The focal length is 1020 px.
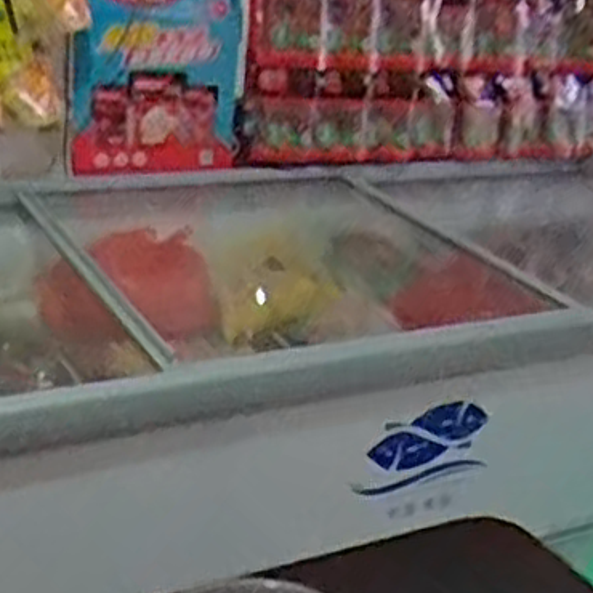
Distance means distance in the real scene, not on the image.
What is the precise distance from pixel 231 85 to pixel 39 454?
3.608ft

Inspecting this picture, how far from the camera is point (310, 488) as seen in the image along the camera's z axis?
5.154ft

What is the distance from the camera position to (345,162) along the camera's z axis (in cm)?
245.0

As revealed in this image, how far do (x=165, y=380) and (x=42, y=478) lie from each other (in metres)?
0.223

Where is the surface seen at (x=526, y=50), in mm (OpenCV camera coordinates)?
(564, -601, 2532)

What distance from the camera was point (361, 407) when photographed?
1601 millimetres

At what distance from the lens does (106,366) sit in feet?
6.389

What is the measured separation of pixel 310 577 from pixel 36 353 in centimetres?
106.4

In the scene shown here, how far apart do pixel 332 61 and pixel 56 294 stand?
0.866m

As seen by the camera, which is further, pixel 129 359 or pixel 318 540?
pixel 129 359

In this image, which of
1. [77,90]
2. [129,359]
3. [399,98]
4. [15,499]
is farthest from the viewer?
[399,98]

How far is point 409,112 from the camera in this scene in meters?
2.482

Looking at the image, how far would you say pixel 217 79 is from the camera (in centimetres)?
225.8

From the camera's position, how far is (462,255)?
212.5 centimetres

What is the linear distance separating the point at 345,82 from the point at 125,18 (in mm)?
535

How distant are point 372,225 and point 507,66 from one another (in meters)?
0.571

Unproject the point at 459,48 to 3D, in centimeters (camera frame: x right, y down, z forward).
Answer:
(39.1, -59.2, 248.6)

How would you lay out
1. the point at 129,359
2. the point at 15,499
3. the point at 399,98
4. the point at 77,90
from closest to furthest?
1. the point at 15,499
2. the point at 129,359
3. the point at 77,90
4. the point at 399,98

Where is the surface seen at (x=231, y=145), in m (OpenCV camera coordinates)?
(-0.146, -0.341, 2.344)

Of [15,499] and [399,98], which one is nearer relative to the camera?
[15,499]

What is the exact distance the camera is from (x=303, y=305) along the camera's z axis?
85.00 inches

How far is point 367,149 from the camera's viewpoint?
8.100 feet

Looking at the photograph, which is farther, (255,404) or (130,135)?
(130,135)
